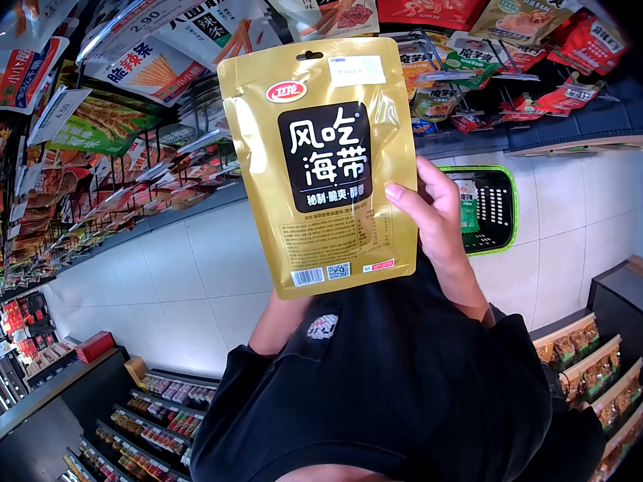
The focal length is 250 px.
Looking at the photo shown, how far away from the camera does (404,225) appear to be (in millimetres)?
259

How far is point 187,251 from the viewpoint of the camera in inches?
59.20

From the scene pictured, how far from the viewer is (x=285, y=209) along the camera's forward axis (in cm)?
23.1

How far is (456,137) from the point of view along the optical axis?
1.088 metres

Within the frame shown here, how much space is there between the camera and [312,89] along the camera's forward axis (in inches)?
7.39

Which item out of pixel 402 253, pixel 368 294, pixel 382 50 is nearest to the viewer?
pixel 382 50

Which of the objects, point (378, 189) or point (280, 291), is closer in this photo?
point (378, 189)

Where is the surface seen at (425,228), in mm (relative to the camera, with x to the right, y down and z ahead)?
(101, -12, 224)

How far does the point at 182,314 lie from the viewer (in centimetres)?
178.5

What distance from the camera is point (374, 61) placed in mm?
183

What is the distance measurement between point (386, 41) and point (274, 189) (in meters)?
0.186

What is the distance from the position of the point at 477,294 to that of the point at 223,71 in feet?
1.311

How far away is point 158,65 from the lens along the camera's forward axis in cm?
24.4

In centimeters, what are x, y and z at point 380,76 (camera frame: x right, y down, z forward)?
(5.7, -15.1, 18.9)

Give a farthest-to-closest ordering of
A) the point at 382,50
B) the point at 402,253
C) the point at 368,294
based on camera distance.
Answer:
the point at 368,294 > the point at 402,253 > the point at 382,50

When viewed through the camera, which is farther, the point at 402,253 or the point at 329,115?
the point at 402,253

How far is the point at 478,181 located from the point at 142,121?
1378mm

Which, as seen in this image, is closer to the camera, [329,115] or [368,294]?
[329,115]

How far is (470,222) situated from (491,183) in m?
0.234

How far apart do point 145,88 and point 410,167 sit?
433mm

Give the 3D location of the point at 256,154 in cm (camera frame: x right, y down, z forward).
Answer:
(-5.6, -7.7, 20.5)

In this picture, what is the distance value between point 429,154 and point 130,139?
1271mm

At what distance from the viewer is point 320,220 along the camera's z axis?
237mm
